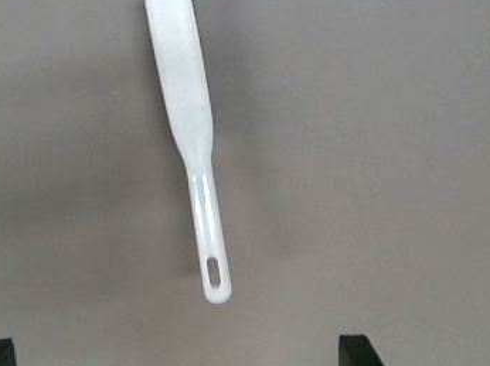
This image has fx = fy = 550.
**what is distance of the point near (183,88) to the camera
(in meters) Leave out the unit.**
0.482

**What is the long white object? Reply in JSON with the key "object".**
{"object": "spatula-like utensil"}

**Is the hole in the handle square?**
No, it's an elongated oval.

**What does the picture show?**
A white, spatula-like utensil lies on a plain grey-brown surface, with two dark tips at the bottom edge of the view.

